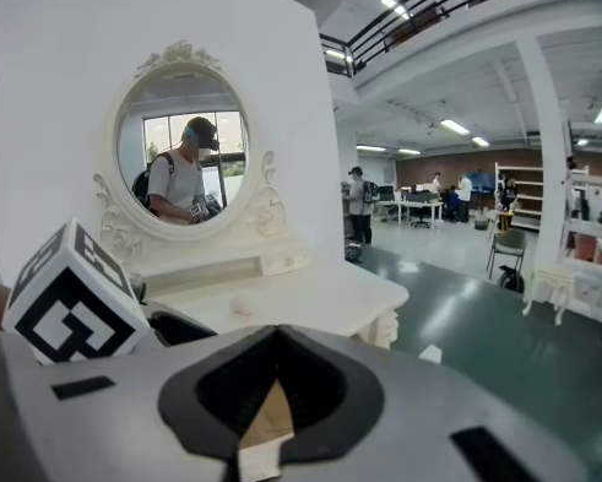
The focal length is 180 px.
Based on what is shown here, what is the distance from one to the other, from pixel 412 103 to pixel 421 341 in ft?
12.047

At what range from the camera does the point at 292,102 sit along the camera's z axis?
634mm

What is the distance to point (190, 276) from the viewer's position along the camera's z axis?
1.872ft

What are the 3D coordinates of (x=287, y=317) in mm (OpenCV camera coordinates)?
(-27, 165, 386)

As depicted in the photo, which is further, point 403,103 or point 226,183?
point 403,103

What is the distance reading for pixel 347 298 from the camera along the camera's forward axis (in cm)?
43.9

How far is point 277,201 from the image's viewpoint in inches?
25.93

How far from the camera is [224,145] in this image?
23.29 inches

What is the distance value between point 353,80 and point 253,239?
321.2 cm

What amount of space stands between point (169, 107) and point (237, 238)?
55.1cm

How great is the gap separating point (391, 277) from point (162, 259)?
91.59 inches

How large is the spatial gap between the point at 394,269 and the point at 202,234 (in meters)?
2.451

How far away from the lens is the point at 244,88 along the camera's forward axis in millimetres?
516

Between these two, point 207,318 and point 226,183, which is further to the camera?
point 226,183

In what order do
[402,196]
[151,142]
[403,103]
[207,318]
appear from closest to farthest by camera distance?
1. [207,318]
2. [151,142]
3. [403,103]
4. [402,196]

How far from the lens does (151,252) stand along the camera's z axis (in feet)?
1.656

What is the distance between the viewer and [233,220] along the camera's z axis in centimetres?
60.5

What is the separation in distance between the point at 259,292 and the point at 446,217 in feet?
19.563

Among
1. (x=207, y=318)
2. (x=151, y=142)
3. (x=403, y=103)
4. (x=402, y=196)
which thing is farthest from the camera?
(x=402, y=196)

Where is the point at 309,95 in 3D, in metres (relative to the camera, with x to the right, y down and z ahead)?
(0.051, -0.630, 0.672)

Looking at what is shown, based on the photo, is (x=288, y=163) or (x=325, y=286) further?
(x=288, y=163)

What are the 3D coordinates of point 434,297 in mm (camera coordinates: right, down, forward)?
(1354, 571, 1648)

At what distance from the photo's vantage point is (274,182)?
2.117 ft
